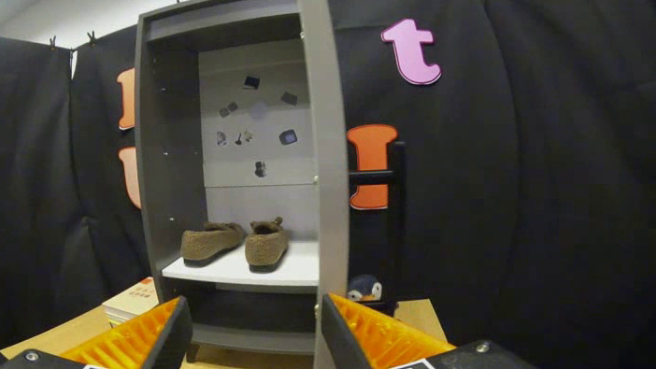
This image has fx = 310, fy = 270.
How far does the camera sit from the spot at pixel (38, 35)?
[A] 111 centimetres
[B] 56 centimetres
[C] 221 centimetres
[A]
Tell me if the spot at pixel (411, 89) is beyond 200 centimetres from the camera.
[A] Yes
[B] No
[B]
The spot at pixel (53, 259) is how far from the camera?
[A] 149 centimetres
[B] 81 centimetres
[C] 272 centimetres
[D] 498 centimetres
[B]
